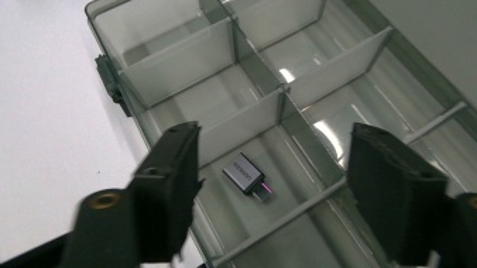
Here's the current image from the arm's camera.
Which border of the image, left or right, is nearer to the black latch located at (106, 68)?
left
To centre the black latch in a zoomed-in view, which direction should the image itself be dragged, left or right?
right
